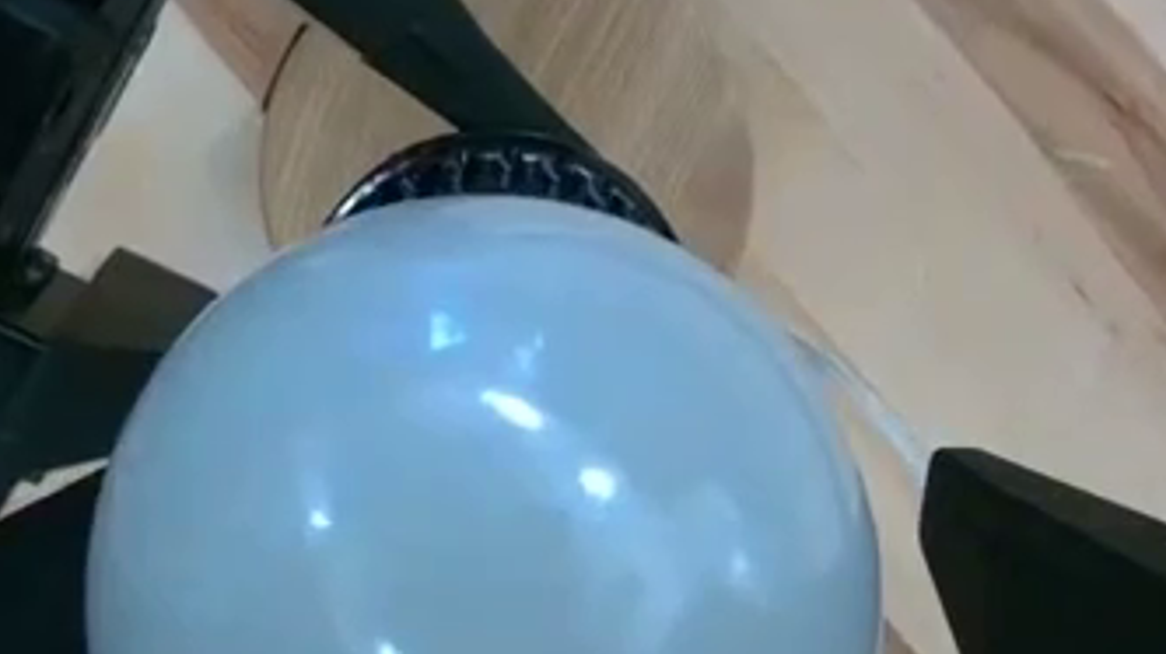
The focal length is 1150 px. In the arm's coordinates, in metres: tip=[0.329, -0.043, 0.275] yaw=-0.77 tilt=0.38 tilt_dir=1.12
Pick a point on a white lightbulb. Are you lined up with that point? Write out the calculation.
White lightbulb: at (488, 599)
Where the gripper would land: (592, 508)
Offset right in the image ≈ -0.006 m
Offset up in the image ≈ -0.001 m
Image right, in the arm's axes = (cos(yaw), sin(yaw)) = (cos(-0.77), sin(-0.77)) = (0.718, -0.696)
Image up, in the arm's axes = (-sin(yaw), cos(yaw)) = (0.696, 0.718)
Move = offset right × image right + offset up × image up = -0.006 × (0.718, -0.696) + (-0.001) × (0.696, 0.718) = (-0.005, 0.003) m
Goal = tip + move = (0.329, -0.043) + (-0.005, 0.003) = (0.324, -0.040) m
Distance to move = √((-0.005)² + 0.003²) = 0.006 m
Lined up (within 0.02 m)? 0.006 < 0.02, so yes
